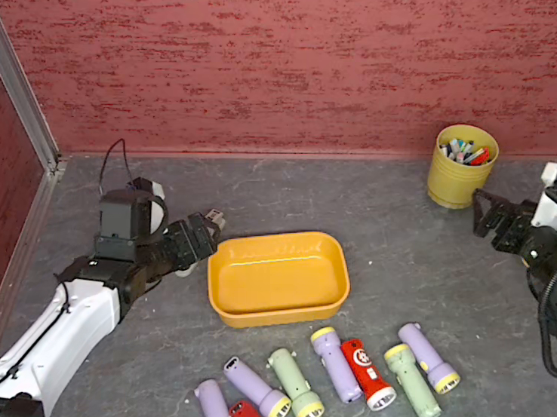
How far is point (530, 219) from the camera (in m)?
0.75
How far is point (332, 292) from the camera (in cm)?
101.9
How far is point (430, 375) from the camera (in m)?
0.89
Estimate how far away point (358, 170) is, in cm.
121.3
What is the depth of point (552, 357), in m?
0.62
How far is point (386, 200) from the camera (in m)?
1.16
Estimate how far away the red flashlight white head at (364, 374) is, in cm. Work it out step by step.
Physical span ≈ 12.6 cm
Edge pixels: (341, 341), (388, 407)
Span in pixels = √((388 - 341)² + (407 - 341)²) = 81 px
Focal length ≈ 550 px
Depth = focal length · physical span / span in pixels = 550 · 12.6 / 81 = 85.6 cm
